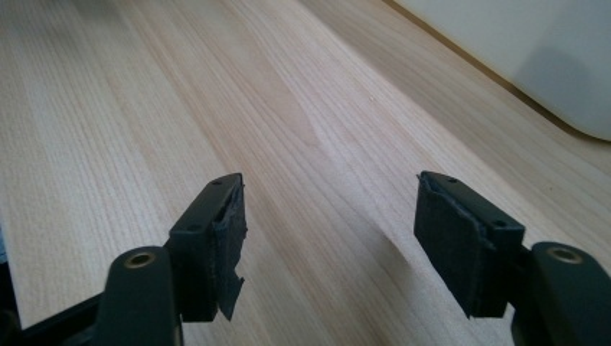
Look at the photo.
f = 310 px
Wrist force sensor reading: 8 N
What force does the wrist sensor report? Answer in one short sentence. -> The wrist sensor reports a force of 8 N.
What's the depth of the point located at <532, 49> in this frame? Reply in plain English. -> Looks like 133 mm.
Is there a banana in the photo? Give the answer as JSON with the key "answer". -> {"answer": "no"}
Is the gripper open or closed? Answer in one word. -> Open
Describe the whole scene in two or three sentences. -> Two black gripper fingers reach in from the lower left and lower right over a light wood-grain surface. A pale, smooth object with a rounded corner and a brownish edge is partly visible at the top right. The area of the surface between the fingers is empty.
